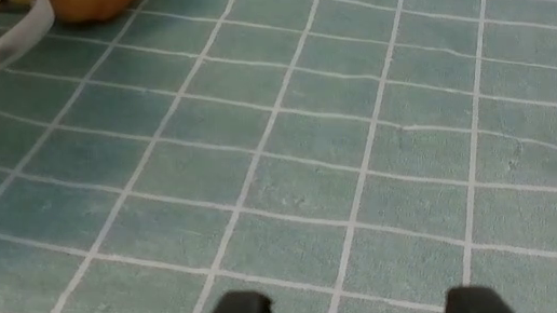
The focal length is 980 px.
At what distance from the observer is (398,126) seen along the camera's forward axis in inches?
18.59

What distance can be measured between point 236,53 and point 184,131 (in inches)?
3.15

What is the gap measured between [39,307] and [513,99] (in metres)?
0.257

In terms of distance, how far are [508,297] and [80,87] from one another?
24.0 cm

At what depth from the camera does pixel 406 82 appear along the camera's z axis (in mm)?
506

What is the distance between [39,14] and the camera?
0.390m

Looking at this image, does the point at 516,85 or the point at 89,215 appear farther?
the point at 516,85

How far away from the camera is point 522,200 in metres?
0.424

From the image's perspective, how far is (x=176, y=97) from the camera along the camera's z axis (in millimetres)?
490

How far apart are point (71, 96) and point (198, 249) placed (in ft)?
0.439

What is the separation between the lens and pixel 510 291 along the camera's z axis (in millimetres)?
376

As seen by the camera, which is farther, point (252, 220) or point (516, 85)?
point (516, 85)

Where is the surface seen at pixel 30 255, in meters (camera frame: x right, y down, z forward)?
(-0.096, 0.038, 0.391)

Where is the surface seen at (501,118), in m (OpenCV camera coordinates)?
(0.110, -0.019, 0.478)

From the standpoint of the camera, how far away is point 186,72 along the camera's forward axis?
0.510 meters

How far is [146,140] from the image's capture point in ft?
1.505

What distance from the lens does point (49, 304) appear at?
36.9 centimetres

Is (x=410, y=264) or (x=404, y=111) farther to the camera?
(x=404, y=111)

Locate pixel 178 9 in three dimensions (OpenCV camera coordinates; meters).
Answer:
(-0.058, -0.086, 0.568)

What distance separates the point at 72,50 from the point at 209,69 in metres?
0.075

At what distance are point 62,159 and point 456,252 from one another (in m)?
0.180
